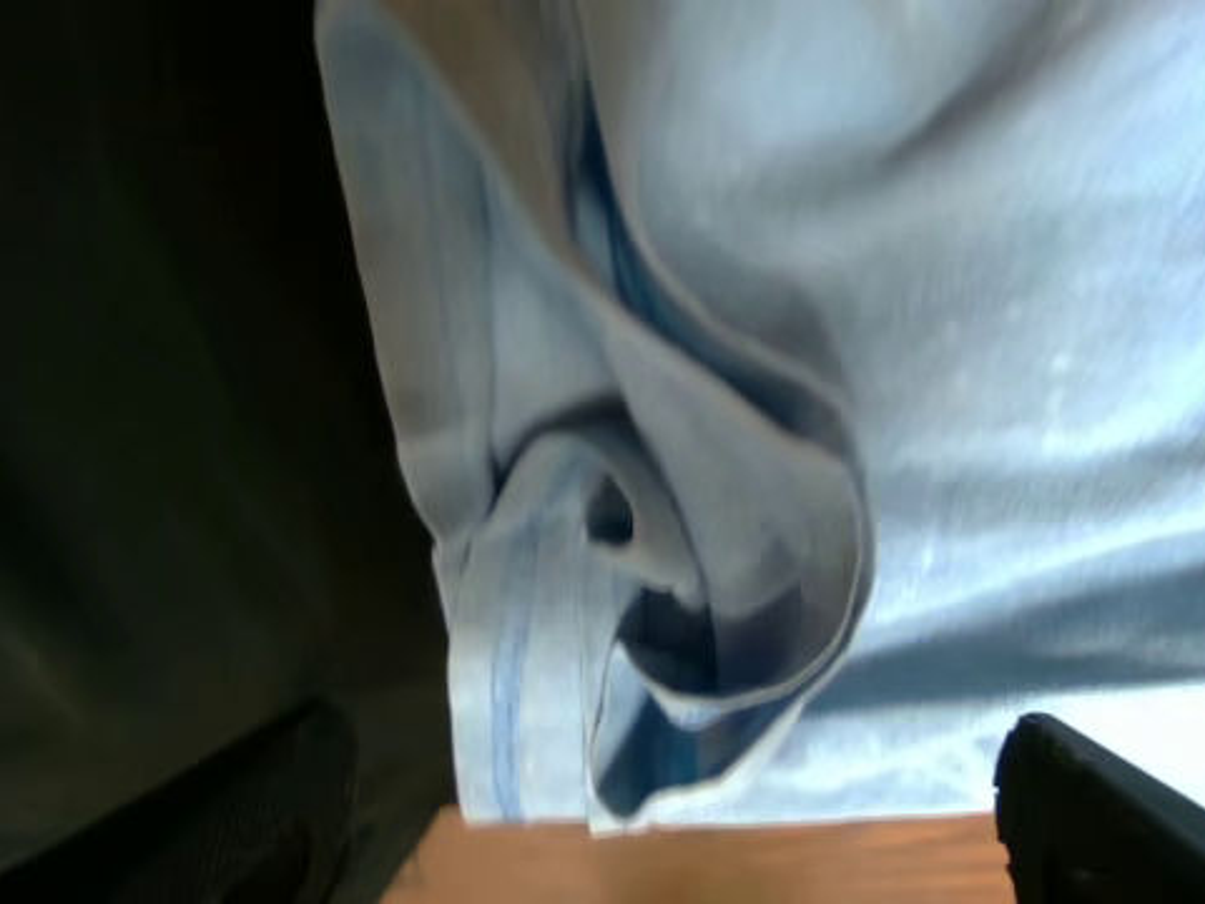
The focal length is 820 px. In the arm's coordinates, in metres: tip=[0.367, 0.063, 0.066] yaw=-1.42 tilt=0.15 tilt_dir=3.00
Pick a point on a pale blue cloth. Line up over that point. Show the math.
Pale blue cloth: at (744, 375)
Where the gripper would land: (691, 497)
Gap right in the picture ≈ 0.007 m
Gap up in the picture ≈ 0.021 m
Picture right, in the arm's axes = (cos(yaw), sin(yaw)) = (cos(-1.42), sin(-1.42)) = (0.150, -0.989)
Picture up, in the arm's axes = (-sin(yaw), cos(yaw)) = (0.989, 0.150)
Move = gap right × picture right + gap up × picture up = 0.007 × (0.150, -0.989) + 0.021 × (0.989, 0.150) = (0.022, -0.004) m
Target = tip + move = (0.367, 0.063) + (0.022, -0.004) = (0.389, 0.059) m
Distance to move = √(0.022² + (-0.004)²) = 0.022 m
Already lined up (within 0.02 m)? 0.022 ≥ 0.02, so no
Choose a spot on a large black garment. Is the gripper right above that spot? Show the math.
Large black garment: at (154, 548)
Where the gripper would land: (691, 497)
Gap right in the picture ≈ -0.102 m
Gap up in the picture ≈ -0.020 m
Picture right, in the arm's axes = (cos(yaw), sin(yaw)) = (cos(-1.42), sin(-1.42)) = (0.150, -0.989)
Picture up, in the arm's axes = (-sin(yaw), cos(yaw)) = (0.989, 0.150)
Move = gap right × picture right + gap up × picture up = -0.102 × (0.150, -0.989) + (-0.020) × (0.989, 0.150) = (-0.035, 0.098) m
Target = tip + move = (0.367, 0.063) + (-0.035, 0.098) = (0.332, 0.161) m
Distance to move = √((-0.035)² + 0.098²) = 0.104 m
Lined up (within 0.02 m)? 0.104 ≥ 0.02, so no
